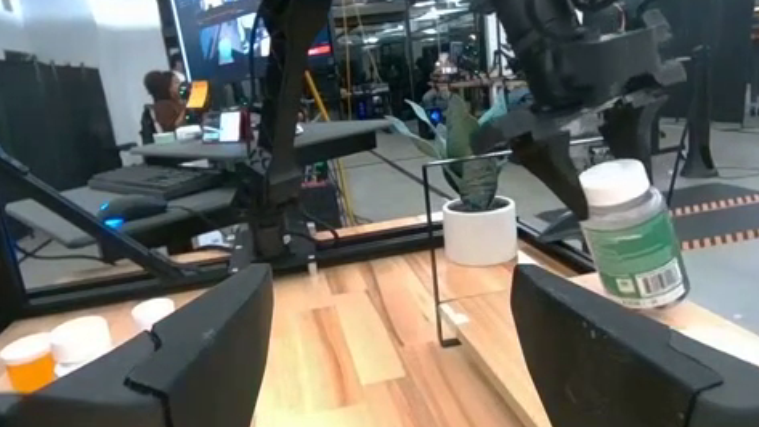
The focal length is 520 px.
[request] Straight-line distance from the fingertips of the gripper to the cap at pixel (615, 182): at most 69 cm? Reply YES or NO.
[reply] YES
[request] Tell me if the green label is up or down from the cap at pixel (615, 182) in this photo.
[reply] down
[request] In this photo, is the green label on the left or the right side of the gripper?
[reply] right
